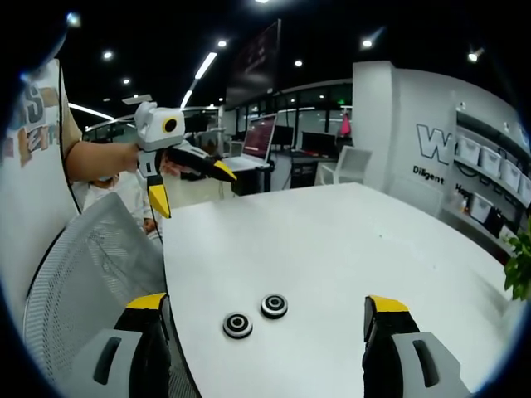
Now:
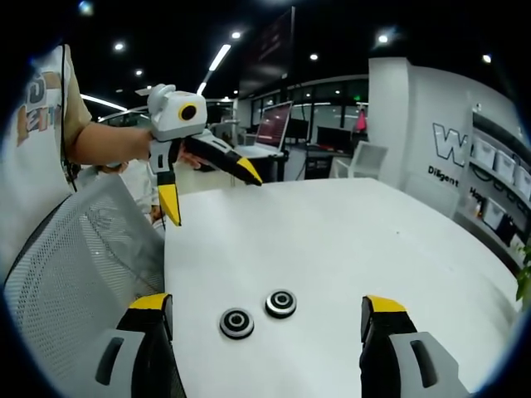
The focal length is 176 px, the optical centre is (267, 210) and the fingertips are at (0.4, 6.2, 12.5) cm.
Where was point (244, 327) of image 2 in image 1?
[244, 328]
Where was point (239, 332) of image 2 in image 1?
[240, 333]
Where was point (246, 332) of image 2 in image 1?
[246, 332]
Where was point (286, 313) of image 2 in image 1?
[279, 314]
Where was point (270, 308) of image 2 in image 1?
[265, 310]
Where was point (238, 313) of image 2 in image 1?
[238, 316]
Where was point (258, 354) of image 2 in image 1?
[257, 353]
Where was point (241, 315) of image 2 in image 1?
[241, 318]
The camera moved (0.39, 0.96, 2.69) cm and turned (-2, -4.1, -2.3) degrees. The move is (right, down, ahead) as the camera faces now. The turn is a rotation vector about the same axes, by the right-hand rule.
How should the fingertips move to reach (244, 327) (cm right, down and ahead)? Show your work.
Same point in image 1: (244, 328)
Lens distortion: too large to triangulate
Depth by eye ≈ 17.5 cm
Right of the camera ≈ -2.8 cm
Down from the camera ≈ 14.1 cm
Offset = (right, down, depth) - fingertips = (-2.8, 14.1, 17.5) - (0.4, 6.2, 12.5) = (-3.2, 7.9, 5.0) cm
Between the fingers? no
